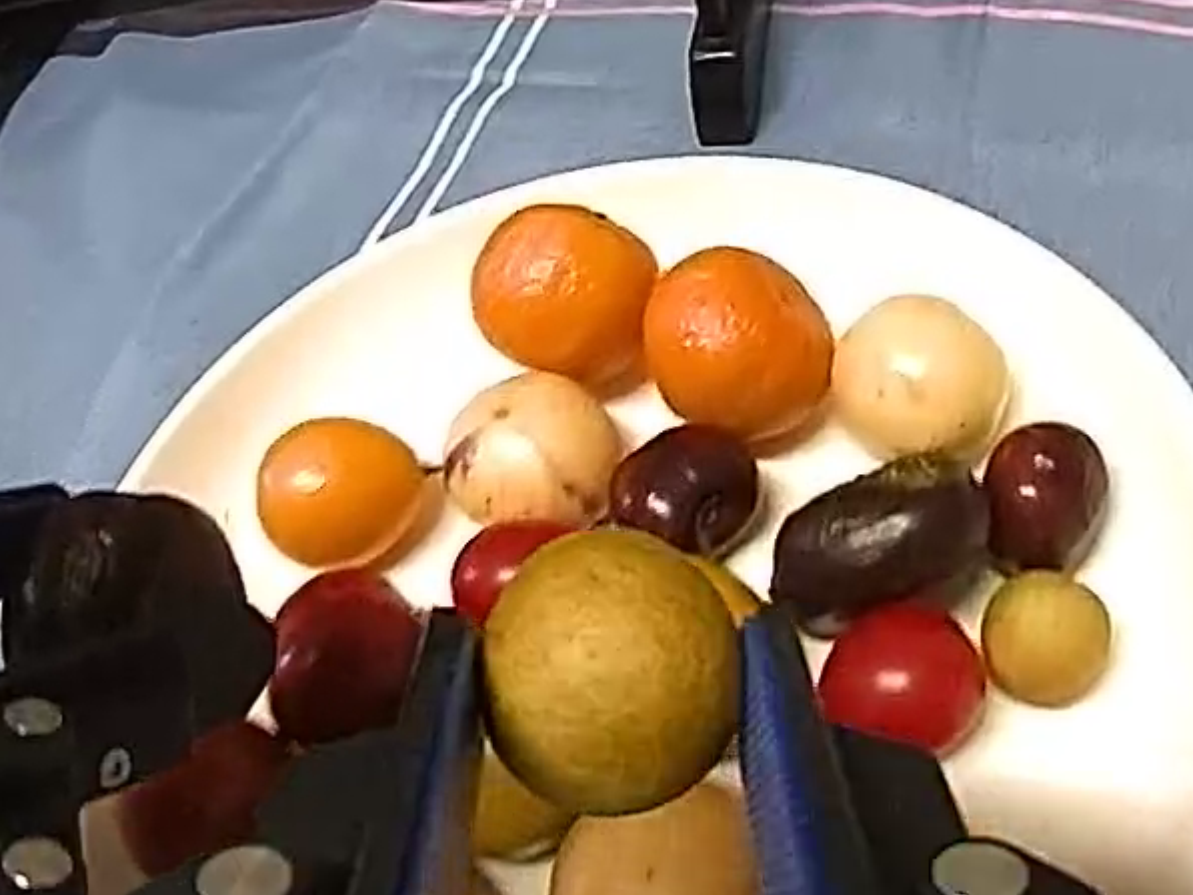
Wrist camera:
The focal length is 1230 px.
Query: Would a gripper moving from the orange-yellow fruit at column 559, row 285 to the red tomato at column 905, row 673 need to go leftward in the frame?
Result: No.
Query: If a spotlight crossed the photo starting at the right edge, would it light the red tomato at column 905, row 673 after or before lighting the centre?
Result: Before.
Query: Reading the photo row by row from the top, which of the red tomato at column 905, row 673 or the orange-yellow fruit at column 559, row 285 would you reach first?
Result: The orange-yellow fruit.
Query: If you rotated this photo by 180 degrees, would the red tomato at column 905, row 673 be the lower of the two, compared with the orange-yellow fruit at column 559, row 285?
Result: No.
